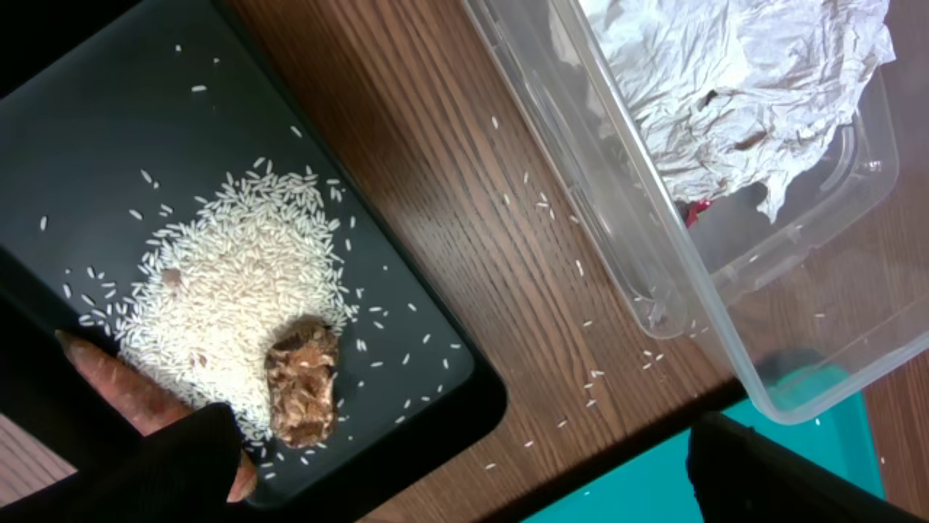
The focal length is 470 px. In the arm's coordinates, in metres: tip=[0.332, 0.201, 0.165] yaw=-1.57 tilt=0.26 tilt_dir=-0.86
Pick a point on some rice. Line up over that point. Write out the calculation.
Rice: at (250, 254)
Where the gripper would land: (401, 236)
Offset right in the image ≈ -0.077 m
Offset up in the image ≈ -0.006 m
Image right, in the arm's axes = (cos(yaw), sin(yaw)) = (cos(-1.57), sin(-1.57)) = (0.001, -1.000)
Image up, in the arm's axes = (-sin(yaw), cos(yaw)) = (1.000, 0.001)
Move = offset right * image right + offset up * image up = -0.077 * (0.001, -1.000) + (-0.006) * (1.000, 0.001) = (-0.006, 0.077) m
Goal = tip + move = (0.332, 0.201) + (-0.006, 0.077) = (0.326, 0.278) m
Length of the move = sqrt((-0.006)^2 + 0.077^2) = 0.077 m
Lined up to begin with (within 0.02 m)? 0.077 >= 0.02, so no
